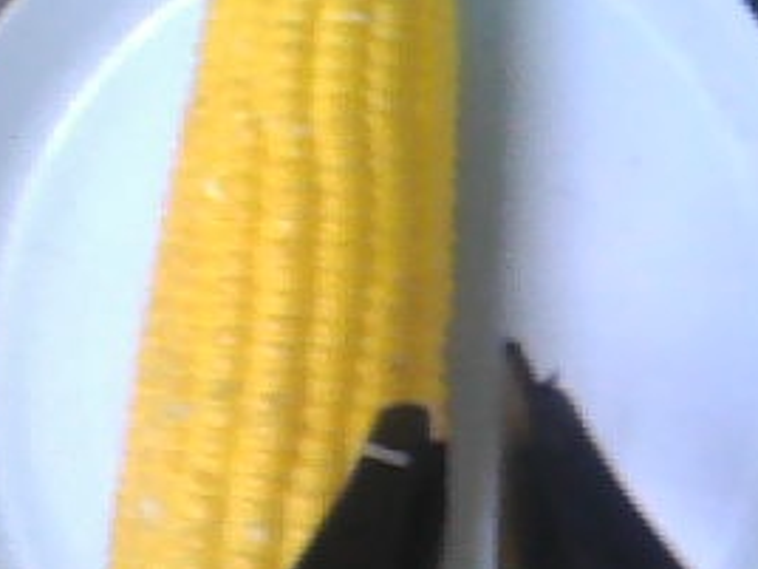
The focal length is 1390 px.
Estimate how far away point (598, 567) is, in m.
0.088
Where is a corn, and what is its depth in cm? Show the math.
Position in the image: (301, 276)
Endpoints: (166, 235), (448, 279)
Span in pixels = √((448 − 166)² + (279 − 235)²) = 285 px
True span ≈ 4.5 cm
Distance from the camera = focal length × true span / span in pixels = 1390 × 4.5 / 285 = 21.9 cm
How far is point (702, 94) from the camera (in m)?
0.223
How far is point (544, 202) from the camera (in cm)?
24.1
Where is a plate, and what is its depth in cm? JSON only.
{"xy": [651, 233], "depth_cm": 22.9}
